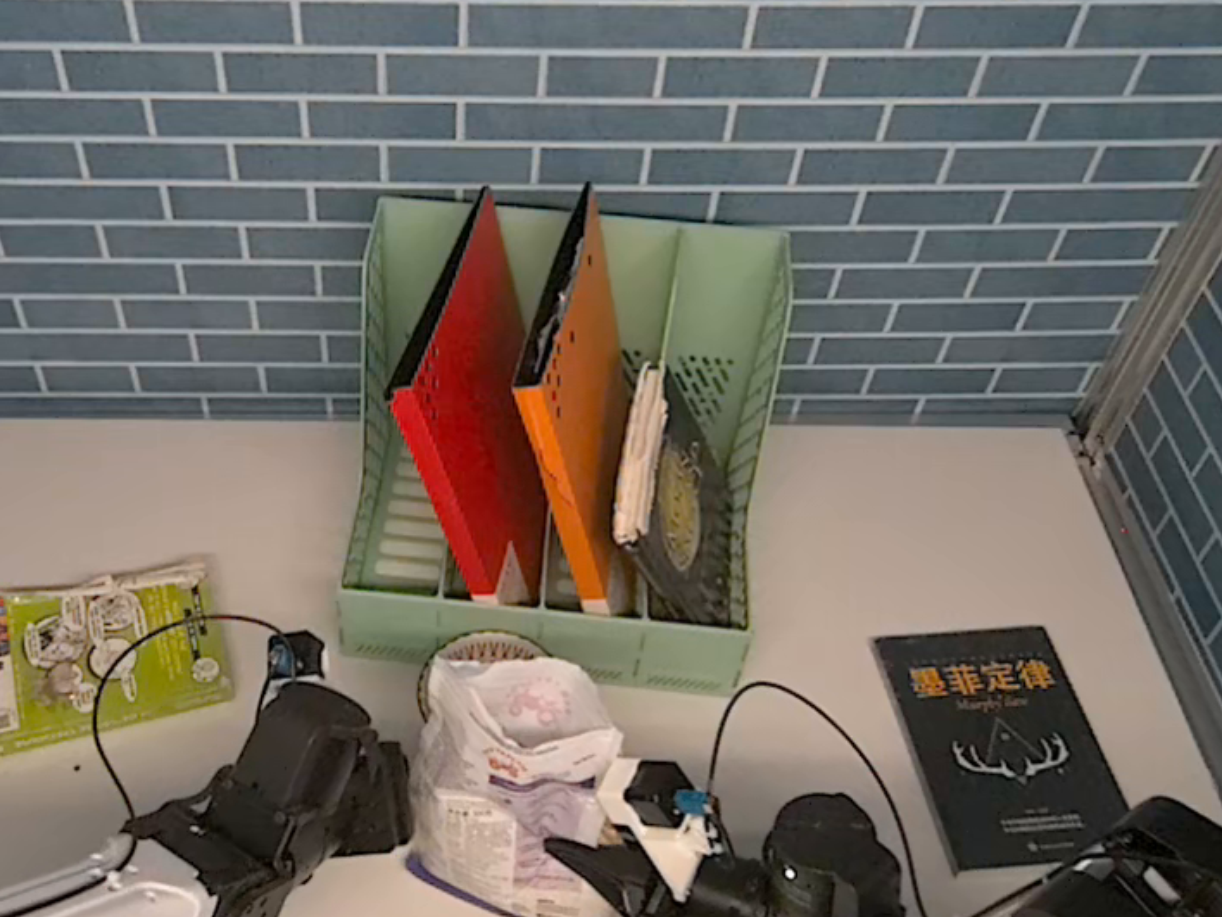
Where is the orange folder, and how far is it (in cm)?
(577, 432), 92.5 cm
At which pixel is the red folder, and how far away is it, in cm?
(466, 425), 86.4 cm
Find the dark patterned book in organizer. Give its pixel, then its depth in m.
(689, 569), 0.995 m
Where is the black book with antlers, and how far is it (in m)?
(1014, 776), 0.985 m
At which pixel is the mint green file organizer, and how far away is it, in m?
(711, 297), 1.050 m
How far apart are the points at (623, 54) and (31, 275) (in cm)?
54.9
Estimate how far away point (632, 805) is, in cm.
75.9
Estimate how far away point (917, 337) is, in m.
1.198
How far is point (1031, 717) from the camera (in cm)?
101.7
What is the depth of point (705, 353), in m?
1.095
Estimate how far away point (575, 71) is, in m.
0.982
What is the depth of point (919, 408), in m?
1.271
